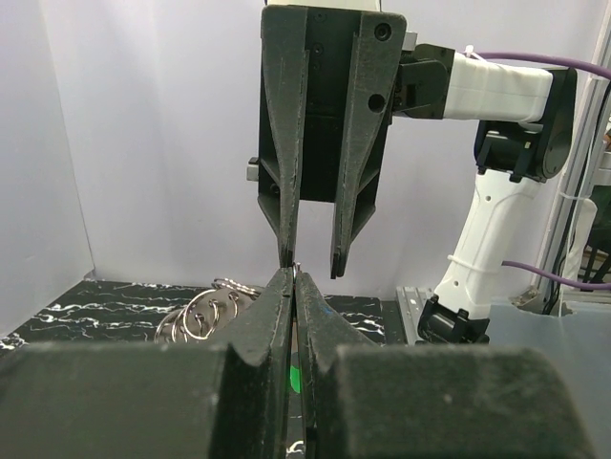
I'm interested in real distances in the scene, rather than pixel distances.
distance from the point at 540,238 to the point at 488,90: 53 cm
the point at 581,55 ↔ the point at 145,277 distance: 100 cm
Euclidean the point at 535,291–the point at 202,122: 78 cm
lens-to-point at 488,90 distance: 36 cm
